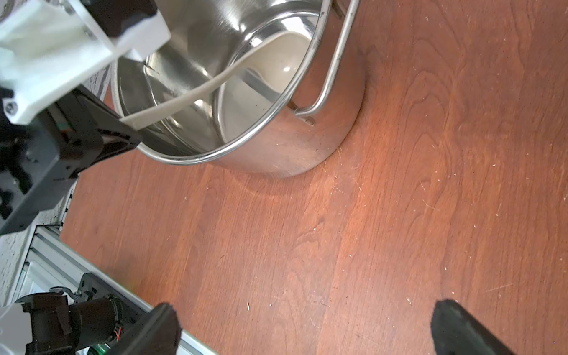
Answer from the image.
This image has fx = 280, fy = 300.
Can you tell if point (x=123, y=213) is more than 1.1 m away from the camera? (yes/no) no
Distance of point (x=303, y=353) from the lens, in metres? 0.353 m
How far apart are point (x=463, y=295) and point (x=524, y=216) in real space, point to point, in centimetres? 9.6 cm
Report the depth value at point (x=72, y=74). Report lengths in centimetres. 16.1 cm
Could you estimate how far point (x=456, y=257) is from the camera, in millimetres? 288 mm
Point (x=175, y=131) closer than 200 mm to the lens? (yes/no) no
